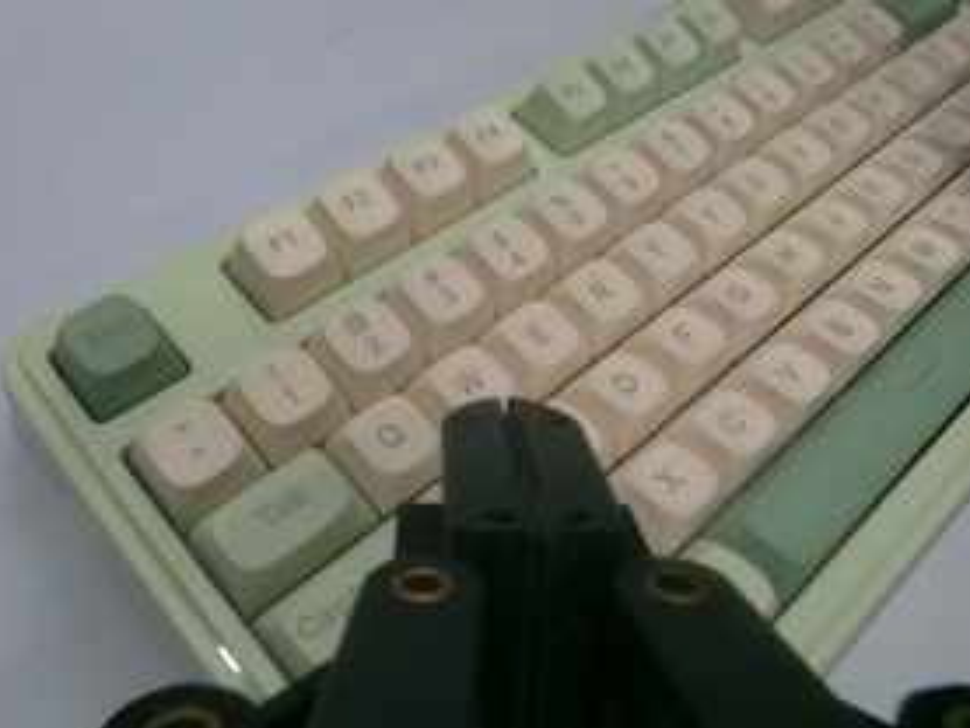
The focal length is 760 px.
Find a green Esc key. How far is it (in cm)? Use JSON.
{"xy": [117, 358], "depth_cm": 13.4}
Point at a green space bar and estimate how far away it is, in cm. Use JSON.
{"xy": [782, 526], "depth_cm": 13.3}
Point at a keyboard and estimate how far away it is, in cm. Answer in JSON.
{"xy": [705, 243], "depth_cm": 17.0}
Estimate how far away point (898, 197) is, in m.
0.18
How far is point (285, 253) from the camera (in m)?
0.15
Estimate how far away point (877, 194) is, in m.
0.18
